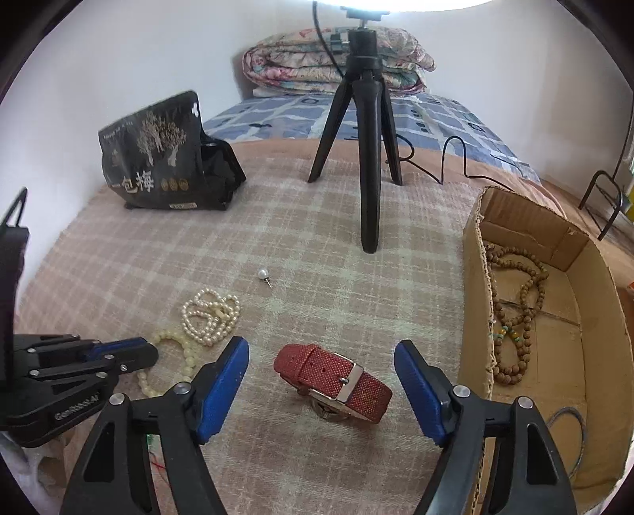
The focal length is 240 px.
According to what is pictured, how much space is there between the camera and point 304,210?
9.99 inches

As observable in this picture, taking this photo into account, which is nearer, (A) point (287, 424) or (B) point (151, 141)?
(A) point (287, 424)

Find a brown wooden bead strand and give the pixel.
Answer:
[519,300]

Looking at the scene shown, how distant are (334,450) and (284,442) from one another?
30mm

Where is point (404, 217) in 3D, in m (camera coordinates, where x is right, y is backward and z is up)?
(0.091, -0.243, 0.061)

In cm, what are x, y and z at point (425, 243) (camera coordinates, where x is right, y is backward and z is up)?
(10.3, -21.9, 3.1)

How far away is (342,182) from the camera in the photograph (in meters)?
0.288

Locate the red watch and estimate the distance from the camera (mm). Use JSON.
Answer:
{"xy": [333, 380], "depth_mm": 99}

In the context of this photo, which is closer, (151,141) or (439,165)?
(151,141)

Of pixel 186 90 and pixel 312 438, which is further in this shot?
pixel 186 90

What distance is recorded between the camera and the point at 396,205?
257 millimetres

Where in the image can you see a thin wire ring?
[571,415]

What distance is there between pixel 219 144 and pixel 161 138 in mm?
74

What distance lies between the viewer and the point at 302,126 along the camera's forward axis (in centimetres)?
47.8

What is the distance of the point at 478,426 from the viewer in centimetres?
5.1

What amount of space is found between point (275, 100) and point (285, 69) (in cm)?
16.1

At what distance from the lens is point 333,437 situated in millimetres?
122

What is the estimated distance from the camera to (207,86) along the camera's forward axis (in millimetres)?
609

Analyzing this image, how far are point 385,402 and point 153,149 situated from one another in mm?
336

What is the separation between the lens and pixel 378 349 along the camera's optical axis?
15.7cm
